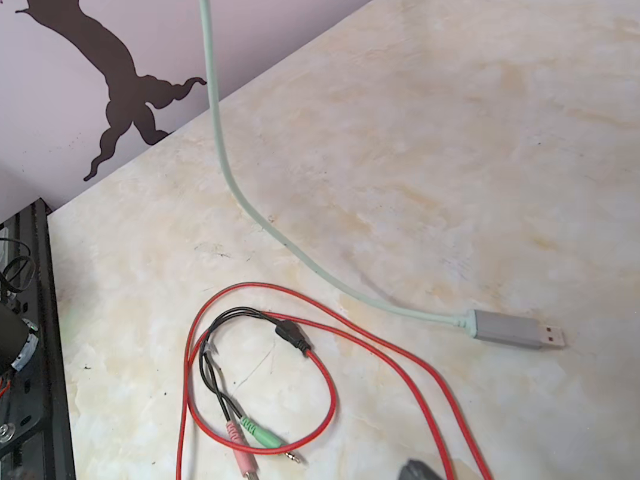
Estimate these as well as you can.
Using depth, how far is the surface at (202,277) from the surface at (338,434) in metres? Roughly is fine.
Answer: around 0.19 metres
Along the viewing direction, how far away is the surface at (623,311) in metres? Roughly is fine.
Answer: around 0.28 metres
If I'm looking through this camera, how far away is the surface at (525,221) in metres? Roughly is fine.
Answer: around 0.34 metres
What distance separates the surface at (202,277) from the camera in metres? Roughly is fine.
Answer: around 0.37 metres
